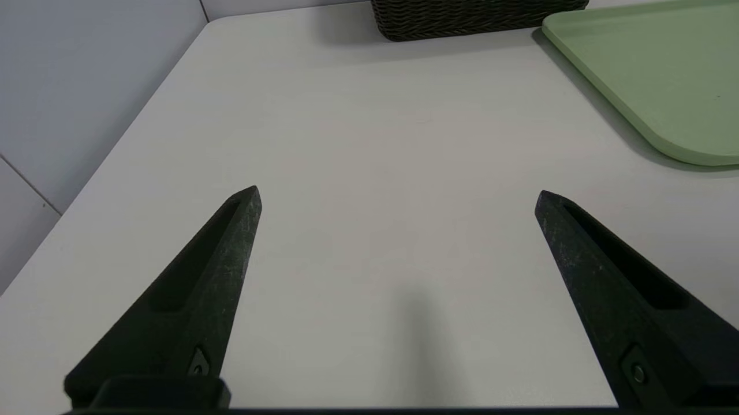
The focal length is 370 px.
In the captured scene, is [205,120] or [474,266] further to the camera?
[205,120]

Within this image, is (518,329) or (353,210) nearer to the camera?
(518,329)

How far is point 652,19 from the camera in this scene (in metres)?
0.413

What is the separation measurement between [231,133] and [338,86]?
115mm

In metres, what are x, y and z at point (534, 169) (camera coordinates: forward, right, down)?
(0.260, 0.116, -0.028)

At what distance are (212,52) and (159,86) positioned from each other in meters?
0.091

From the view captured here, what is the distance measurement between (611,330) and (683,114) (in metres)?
0.291

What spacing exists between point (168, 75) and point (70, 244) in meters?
0.262

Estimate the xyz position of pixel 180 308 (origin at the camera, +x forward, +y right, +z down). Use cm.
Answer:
(7.5, -3.8, 2.0)

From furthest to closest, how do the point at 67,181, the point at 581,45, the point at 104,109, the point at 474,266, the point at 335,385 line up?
the point at 581,45, the point at 104,109, the point at 67,181, the point at 474,266, the point at 335,385

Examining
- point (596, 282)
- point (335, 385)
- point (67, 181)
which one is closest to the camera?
point (596, 282)

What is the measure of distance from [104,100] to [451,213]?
334mm

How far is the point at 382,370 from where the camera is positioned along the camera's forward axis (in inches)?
6.83

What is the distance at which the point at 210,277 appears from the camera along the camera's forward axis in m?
0.083

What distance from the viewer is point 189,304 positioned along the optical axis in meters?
0.076

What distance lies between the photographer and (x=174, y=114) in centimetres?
36.9

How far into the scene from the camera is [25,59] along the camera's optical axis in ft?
0.875

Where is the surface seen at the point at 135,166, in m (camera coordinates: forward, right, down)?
(0.312, -0.198, -0.037)

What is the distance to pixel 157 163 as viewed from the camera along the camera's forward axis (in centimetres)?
31.1

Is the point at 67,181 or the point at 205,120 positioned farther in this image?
the point at 205,120

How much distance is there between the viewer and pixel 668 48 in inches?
14.20

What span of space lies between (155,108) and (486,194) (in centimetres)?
34.0

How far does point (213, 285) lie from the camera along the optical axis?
0.275ft
